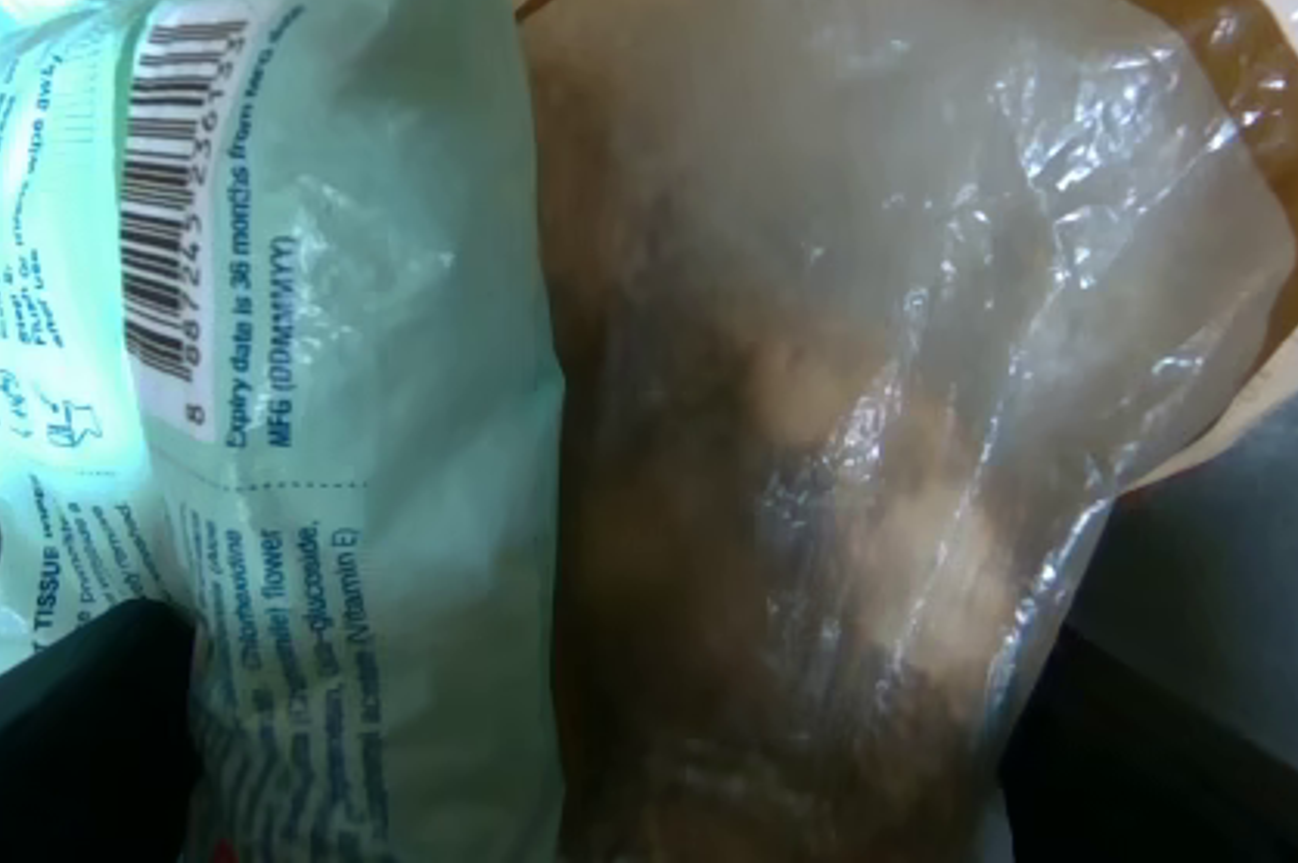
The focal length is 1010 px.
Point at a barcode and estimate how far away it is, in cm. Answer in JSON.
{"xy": [190, 51], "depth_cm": 6.8}
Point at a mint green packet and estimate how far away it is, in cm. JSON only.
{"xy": [231, 290], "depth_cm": 6.5}
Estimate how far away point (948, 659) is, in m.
0.086
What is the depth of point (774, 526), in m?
0.090
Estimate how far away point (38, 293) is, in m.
0.078
